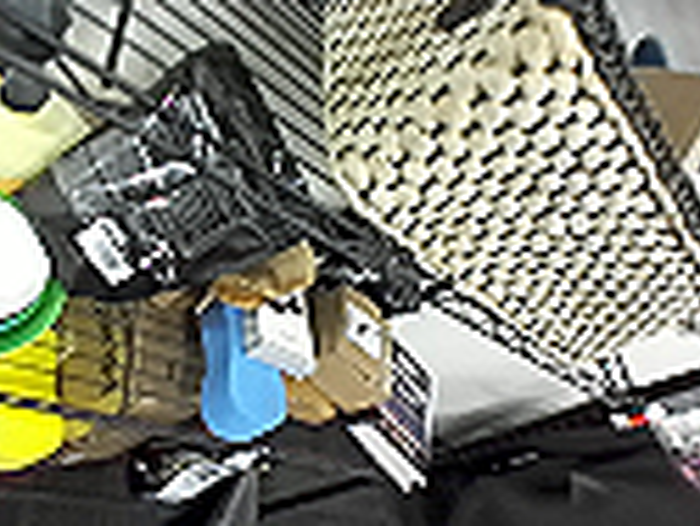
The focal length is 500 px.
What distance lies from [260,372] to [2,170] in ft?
1.349

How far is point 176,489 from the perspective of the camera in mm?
952

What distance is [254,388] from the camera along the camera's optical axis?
69.3 cm

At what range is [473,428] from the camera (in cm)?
223.2

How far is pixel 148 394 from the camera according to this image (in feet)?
2.380

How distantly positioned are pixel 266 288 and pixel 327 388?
8.80 inches

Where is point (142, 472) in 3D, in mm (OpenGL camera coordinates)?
(-402, -408, -937)

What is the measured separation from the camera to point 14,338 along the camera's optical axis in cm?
45.8

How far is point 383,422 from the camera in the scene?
88.4 centimetres

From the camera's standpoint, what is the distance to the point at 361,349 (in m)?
0.836

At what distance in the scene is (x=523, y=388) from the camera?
192.0 centimetres

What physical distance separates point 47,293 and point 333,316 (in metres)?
0.450

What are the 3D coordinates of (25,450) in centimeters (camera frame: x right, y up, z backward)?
(-50.1, -29.0, -73.3)

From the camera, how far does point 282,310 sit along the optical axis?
78.6 cm

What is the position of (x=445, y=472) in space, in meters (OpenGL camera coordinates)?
(0.407, -0.905, -2.159)
